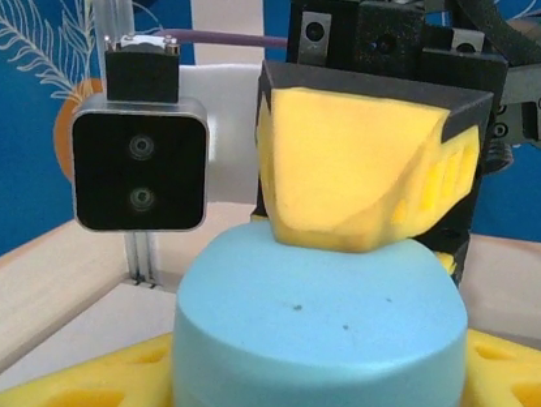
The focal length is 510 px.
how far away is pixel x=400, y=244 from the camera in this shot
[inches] Looks like 3.4 inches.
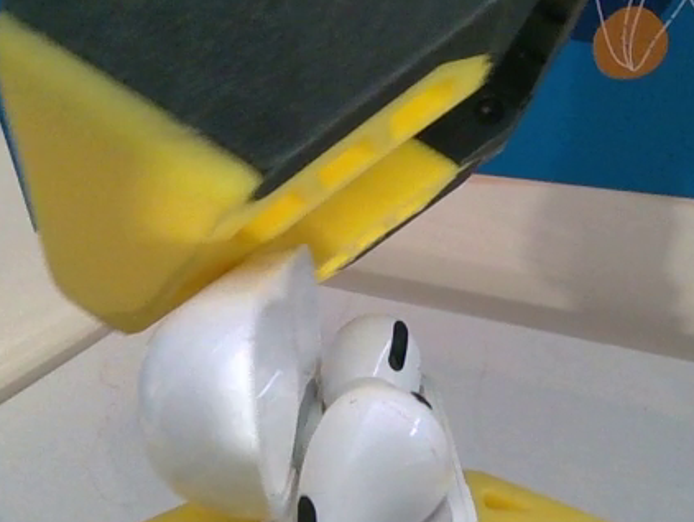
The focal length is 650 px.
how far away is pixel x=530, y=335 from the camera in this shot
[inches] Looks like 24.6 inches.
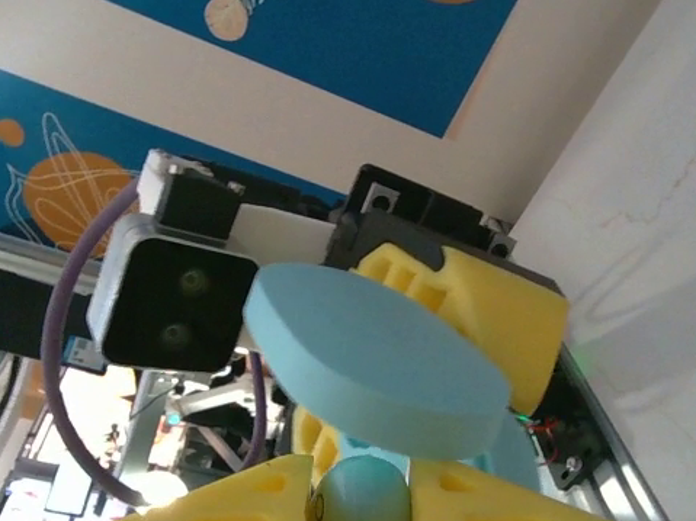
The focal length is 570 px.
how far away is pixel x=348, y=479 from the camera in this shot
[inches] Looks like 3.2 inches.
